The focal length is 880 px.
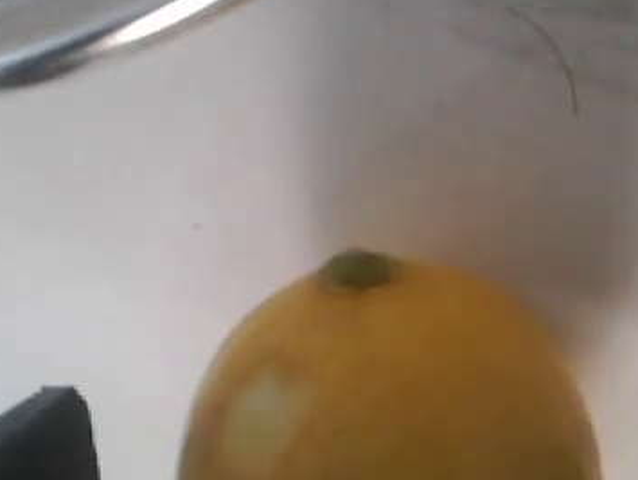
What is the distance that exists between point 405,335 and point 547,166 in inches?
1.69

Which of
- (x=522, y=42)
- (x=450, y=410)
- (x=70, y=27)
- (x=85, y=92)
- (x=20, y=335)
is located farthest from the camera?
(x=20, y=335)

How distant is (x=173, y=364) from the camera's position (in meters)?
0.169

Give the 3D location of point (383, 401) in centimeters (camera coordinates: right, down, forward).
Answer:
(0.7, 1.8, 9.9)

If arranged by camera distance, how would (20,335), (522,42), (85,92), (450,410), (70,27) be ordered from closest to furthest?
(70,27) → (450,410) → (522,42) → (85,92) → (20,335)

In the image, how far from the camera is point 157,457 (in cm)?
17.8

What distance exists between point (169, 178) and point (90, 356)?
4.2cm

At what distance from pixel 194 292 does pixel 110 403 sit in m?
0.032

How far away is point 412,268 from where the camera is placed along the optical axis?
11.1cm

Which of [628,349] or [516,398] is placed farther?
[628,349]

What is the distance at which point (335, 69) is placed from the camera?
139mm

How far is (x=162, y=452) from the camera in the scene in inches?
6.96

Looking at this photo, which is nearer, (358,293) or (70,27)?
(70,27)

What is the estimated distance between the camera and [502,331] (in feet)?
0.351

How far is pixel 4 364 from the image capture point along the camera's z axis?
18.6cm

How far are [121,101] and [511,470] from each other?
0.308ft

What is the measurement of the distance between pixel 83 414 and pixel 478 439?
0.171 feet

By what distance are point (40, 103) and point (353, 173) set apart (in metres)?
0.059

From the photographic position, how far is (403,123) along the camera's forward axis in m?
0.137

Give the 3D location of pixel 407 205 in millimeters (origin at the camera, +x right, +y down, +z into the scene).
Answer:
(14, -5, 141)

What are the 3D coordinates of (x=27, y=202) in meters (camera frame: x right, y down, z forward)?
(-0.053, -0.007, 0.171)

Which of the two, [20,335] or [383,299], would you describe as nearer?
[383,299]

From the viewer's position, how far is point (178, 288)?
164mm
